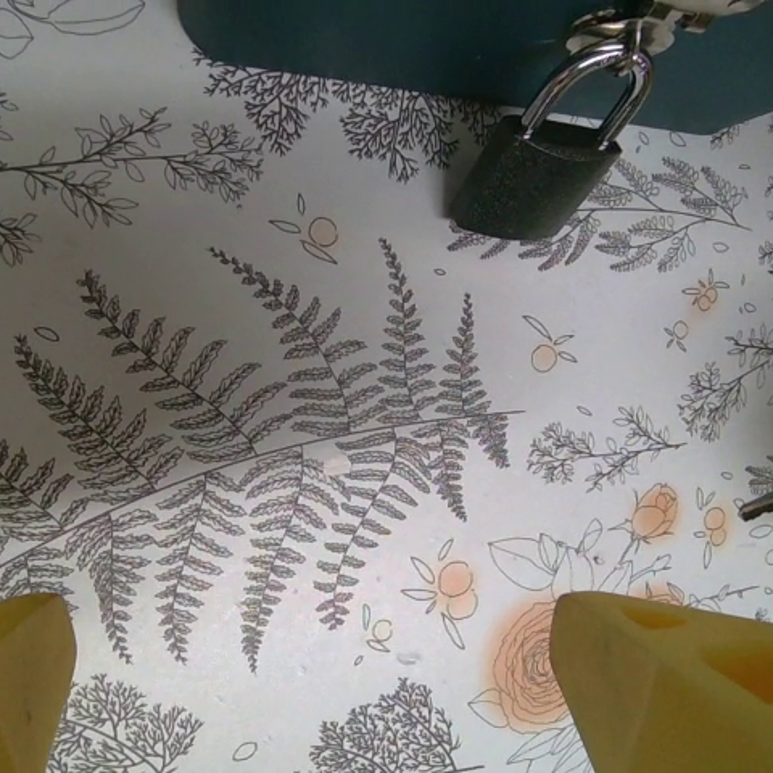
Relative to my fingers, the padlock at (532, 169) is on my right.
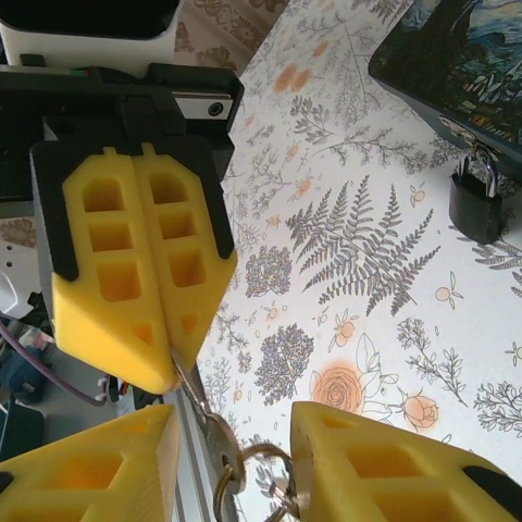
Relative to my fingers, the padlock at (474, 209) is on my right.
